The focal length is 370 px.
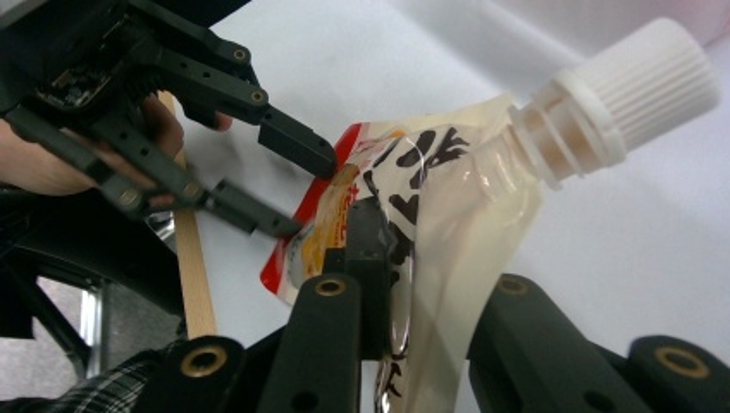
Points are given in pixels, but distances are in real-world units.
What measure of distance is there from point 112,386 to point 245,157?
0.657 feet

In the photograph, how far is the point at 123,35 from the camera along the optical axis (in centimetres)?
16.0

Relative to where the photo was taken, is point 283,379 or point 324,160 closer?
point 283,379

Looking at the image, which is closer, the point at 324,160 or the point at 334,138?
the point at 324,160

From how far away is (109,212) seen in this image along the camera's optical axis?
0.362 meters

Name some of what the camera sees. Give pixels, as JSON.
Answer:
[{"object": "pouch", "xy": [446, 198]}, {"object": "white screw cap", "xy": [634, 92]}]

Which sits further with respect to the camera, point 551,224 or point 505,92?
point 505,92

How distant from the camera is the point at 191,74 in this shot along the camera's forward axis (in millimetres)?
168

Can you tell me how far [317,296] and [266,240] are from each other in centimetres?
13.8

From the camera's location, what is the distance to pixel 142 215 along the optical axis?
6.02 inches

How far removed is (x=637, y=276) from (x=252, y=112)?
170 millimetres

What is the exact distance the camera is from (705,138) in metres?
0.140

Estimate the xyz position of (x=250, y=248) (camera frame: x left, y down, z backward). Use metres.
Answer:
(0.061, 0.022, -0.201)

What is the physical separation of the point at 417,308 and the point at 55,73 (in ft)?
0.525

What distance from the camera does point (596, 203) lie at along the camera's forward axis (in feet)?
0.471

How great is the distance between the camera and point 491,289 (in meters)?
0.072

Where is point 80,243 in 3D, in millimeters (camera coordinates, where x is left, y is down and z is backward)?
(267, 34, -349)

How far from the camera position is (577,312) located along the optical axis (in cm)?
12.8
